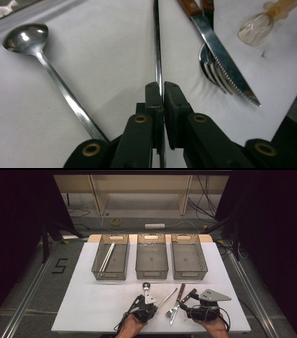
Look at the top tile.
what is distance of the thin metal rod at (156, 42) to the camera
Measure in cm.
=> 14.6 cm
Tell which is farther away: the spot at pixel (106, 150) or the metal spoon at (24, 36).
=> The metal spoon at (24, 36)
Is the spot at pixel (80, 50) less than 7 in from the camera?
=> Yes
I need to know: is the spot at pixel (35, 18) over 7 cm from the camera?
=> Yes
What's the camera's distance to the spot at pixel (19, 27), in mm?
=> 134 mm
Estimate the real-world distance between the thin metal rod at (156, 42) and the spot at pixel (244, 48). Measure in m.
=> 0.095 m
